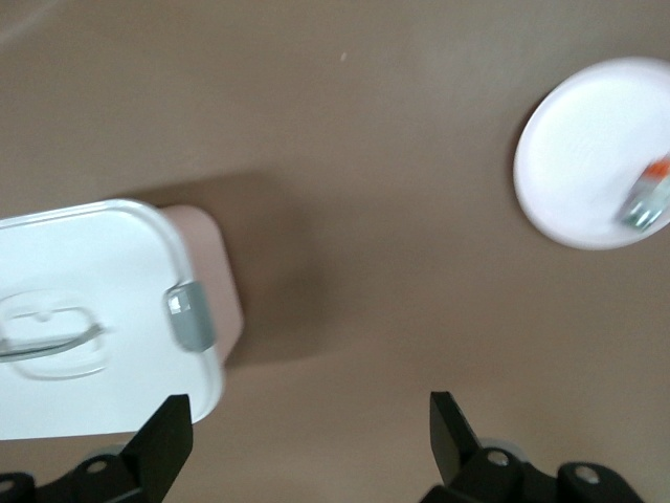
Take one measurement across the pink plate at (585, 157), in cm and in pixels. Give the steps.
Real span ~ 18.9 cm
Edges: (591, 66), (591, 248)
Span in pixels = 248 - 66 = 182 px
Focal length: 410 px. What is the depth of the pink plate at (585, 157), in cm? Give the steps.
Distance from the camera = focal length * real span / span in pixels = 410 * 18.9 / 182 = 42.6 cm
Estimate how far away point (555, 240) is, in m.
0.46
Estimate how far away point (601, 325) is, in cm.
47.8
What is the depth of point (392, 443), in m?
0.56
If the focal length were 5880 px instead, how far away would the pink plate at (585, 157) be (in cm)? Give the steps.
Distance from the camera = focal length * real span / span in pixels = 5880 * 18.9 / 182 = 610.6 cm
